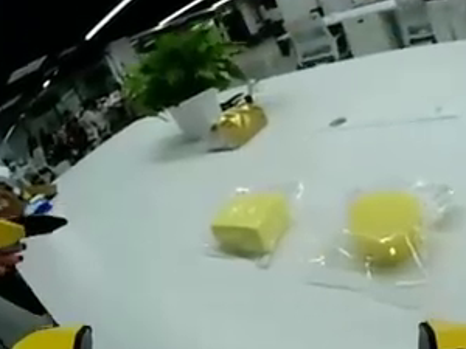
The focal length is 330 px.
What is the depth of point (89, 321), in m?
0.410
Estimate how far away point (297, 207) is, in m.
0.459
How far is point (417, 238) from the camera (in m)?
0.293
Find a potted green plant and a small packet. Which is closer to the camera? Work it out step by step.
Potted green plant: pixel (177, 78), depth ≈ 84.1 cm
Small packet: pixel (253, 221), depth ≈ 39.5 cm
Depths: 39.5 < 84.1
Closer: small packet
